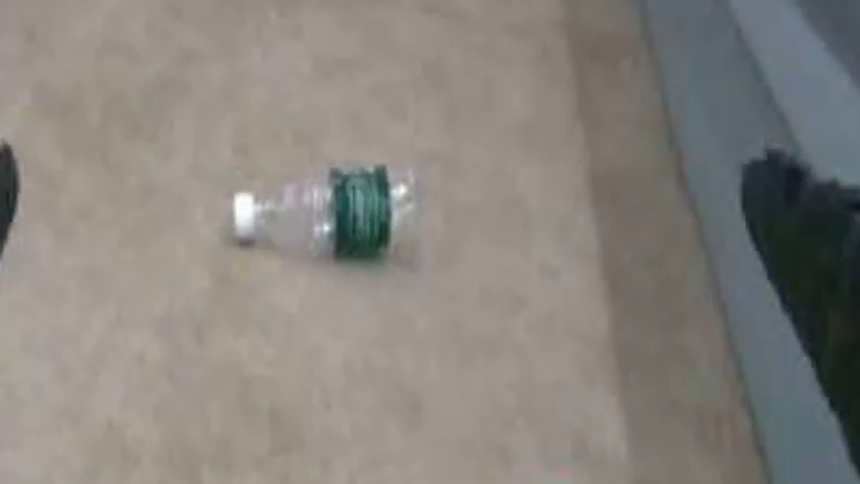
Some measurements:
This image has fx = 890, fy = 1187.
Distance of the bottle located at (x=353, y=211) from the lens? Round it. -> 33 in
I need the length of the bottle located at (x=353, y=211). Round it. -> 7 in
